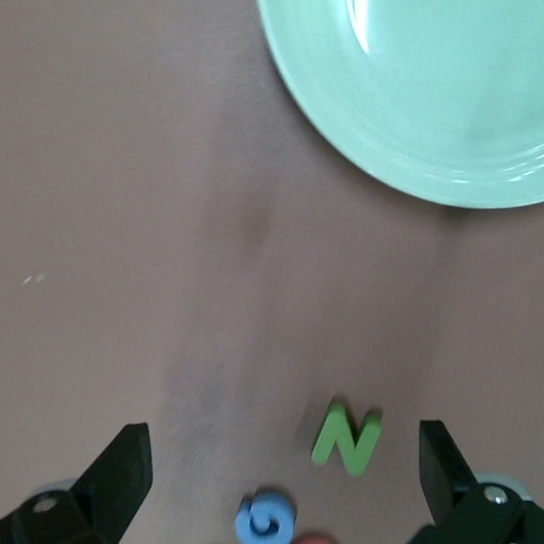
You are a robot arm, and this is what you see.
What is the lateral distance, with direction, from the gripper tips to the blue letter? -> Left by 1.5 cm.
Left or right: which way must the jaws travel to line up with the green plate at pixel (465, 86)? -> Right.
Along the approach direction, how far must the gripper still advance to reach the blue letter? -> 7.5 cm.
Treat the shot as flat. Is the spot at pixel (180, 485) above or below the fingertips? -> Below.
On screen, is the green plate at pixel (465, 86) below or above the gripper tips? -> Above.
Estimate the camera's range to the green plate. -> 20.9 cm.
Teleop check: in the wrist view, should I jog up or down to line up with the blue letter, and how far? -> Down by 8.8 cm.
